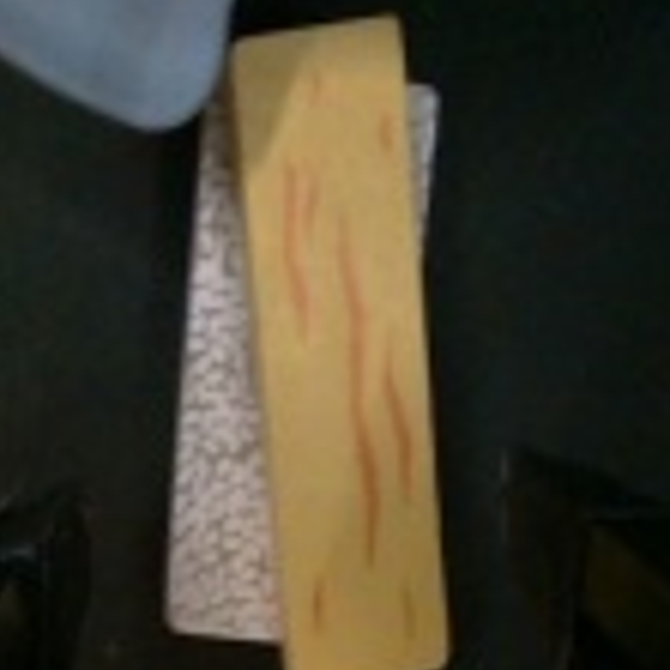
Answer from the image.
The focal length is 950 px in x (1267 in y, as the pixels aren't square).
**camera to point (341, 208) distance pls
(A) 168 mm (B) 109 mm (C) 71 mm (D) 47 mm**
A

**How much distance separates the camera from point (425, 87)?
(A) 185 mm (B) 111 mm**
A

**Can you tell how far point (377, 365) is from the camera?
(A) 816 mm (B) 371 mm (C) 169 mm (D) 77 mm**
C

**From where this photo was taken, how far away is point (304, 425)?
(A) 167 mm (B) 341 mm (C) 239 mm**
A

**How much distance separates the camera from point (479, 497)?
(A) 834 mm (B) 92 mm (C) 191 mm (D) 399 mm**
C

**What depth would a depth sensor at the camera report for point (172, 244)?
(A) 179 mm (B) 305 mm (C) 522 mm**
A

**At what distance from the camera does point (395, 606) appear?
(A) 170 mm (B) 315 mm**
A

